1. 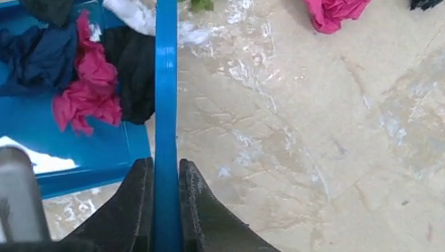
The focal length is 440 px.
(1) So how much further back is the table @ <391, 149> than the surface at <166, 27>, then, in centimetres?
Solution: around 20.7 centimetres
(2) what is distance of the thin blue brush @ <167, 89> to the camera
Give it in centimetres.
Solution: around 12.3 centimetres
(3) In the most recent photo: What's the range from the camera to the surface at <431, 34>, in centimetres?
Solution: around 31.8 centimetres
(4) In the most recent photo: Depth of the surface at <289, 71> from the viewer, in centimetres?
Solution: around 30.3 centimetres
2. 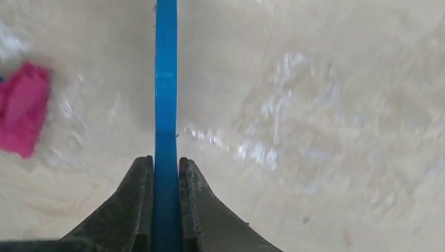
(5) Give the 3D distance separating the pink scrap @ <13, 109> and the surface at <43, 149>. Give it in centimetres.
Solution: around 4.3 centimetres
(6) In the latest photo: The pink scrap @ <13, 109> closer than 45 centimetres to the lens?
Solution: yes
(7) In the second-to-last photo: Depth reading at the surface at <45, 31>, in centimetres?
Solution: around 24.2 centimetres
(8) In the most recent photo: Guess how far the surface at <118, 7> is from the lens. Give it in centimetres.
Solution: around 22.7 centimetres
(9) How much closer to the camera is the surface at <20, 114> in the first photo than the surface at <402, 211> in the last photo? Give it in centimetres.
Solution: 5.1 centimetres
